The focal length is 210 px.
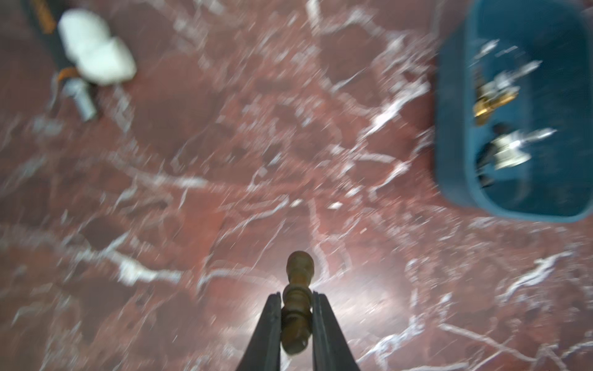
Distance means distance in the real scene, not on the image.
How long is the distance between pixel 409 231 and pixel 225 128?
0.875 feet

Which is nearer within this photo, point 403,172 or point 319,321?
point 319,321

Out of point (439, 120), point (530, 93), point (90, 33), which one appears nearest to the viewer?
point (90, 33)

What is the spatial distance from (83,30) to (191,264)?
257 millimetres

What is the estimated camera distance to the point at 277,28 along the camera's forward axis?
0.271 m

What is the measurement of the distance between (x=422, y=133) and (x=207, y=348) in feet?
1.214

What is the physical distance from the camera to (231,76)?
0.261 m

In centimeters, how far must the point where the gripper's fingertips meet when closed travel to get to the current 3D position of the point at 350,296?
19.5

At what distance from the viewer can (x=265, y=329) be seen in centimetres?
7.2

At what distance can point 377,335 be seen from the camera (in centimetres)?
26.0

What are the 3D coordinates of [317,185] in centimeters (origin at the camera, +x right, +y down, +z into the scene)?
(2.8, 0.2, 26.4)

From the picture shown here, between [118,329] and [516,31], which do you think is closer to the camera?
[118,329]

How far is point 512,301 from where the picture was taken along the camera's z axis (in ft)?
0.925

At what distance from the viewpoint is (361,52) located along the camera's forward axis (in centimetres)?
28.1

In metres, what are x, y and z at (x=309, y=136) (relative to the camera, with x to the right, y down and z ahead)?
(0.017, -0.057, 0.266)

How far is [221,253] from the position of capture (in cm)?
24.6

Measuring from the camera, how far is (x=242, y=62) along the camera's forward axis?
264mm

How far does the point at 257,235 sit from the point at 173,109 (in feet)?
0.573

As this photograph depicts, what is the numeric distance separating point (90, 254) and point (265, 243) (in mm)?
194

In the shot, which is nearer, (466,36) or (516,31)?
(466,36)

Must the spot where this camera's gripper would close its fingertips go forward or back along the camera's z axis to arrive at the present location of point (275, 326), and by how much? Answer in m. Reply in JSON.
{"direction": "back", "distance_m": 0.023}

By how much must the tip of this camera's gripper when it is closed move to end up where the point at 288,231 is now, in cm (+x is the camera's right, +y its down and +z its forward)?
(-1.0, 0.4, 16.1)

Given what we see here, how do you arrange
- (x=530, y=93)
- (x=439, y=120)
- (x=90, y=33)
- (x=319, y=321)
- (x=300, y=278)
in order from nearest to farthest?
(x=319, y=321)
(x=300, y=278)
(x=90, y=33)
(x=439, y=120)
(x=530, y=93)

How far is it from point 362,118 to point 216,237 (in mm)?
232

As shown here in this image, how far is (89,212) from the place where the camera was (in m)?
0.234

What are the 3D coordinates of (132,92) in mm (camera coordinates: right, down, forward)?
(-195, -102, 247)

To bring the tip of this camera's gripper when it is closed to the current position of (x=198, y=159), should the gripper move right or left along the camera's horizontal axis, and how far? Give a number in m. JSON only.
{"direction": "left", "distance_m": 0.118}
